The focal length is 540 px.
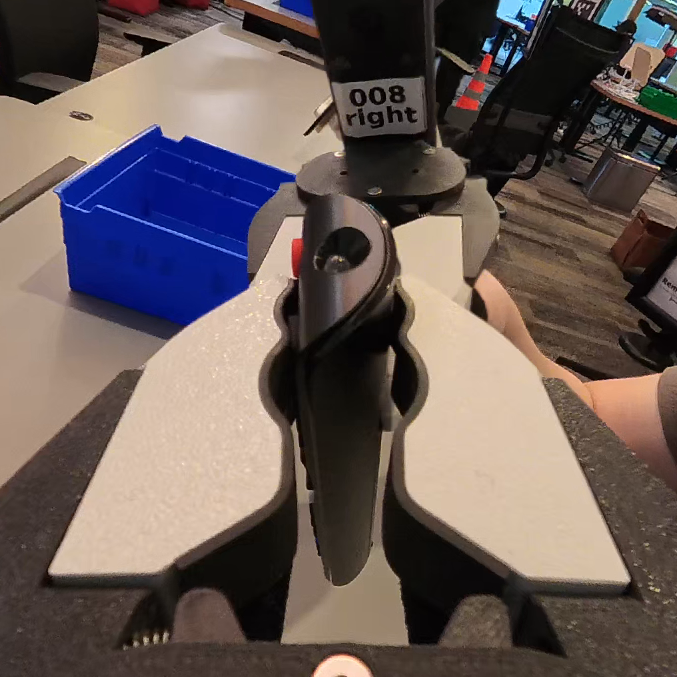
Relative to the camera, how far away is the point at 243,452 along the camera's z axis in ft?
0.262

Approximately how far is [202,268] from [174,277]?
0.100 ft

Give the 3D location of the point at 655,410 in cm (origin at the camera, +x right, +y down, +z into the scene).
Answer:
(25.3, 5.6, 42.4)

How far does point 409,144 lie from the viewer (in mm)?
243

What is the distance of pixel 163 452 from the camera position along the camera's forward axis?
0.080m

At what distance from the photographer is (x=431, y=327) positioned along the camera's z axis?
10.7 cm

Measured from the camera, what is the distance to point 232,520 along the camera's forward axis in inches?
2.76

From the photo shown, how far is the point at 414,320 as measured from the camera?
0.358ft

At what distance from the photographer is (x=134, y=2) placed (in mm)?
4067

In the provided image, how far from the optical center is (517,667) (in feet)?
0.172

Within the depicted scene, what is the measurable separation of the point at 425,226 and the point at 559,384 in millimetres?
116

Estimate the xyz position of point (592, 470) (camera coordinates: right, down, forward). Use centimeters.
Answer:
(3.7, 1.9, 7.7)

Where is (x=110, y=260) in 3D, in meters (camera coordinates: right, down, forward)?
(-0.198, -0.070, 0.470)

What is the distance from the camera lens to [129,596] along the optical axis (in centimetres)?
6.2

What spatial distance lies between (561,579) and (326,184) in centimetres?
18.7
